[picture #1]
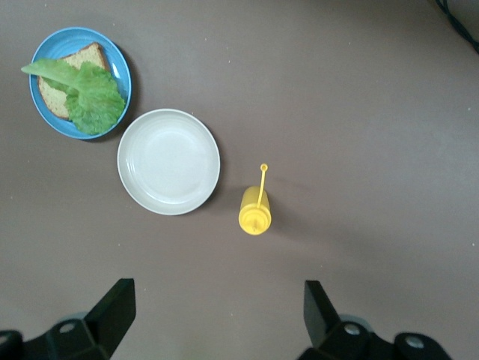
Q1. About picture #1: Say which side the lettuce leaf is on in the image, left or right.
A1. left

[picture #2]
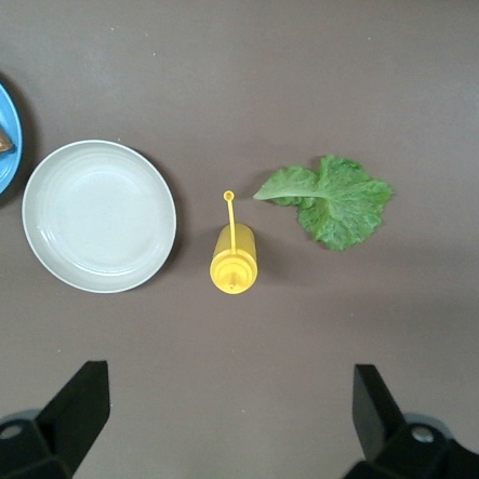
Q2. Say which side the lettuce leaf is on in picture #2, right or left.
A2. right

